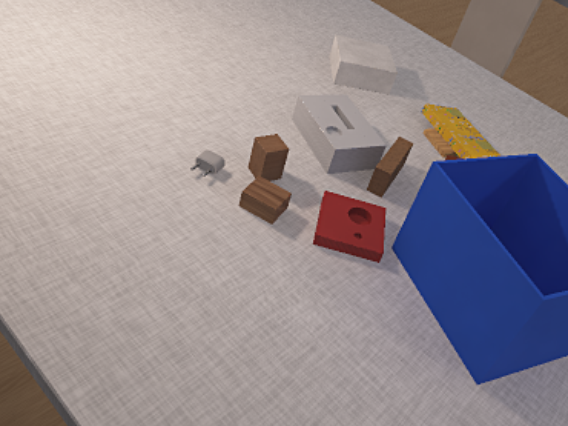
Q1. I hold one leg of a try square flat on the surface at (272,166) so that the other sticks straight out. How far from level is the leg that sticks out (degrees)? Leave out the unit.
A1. 0

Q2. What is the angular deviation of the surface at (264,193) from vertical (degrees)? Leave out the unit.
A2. 89

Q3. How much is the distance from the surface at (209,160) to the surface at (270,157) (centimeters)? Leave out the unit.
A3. 8

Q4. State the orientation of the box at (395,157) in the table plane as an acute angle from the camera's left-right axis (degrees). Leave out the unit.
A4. 60

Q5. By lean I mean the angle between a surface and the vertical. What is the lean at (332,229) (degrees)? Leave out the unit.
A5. 89

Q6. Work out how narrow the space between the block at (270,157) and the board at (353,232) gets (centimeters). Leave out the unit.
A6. 7

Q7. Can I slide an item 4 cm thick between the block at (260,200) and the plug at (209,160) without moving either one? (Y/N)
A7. Y

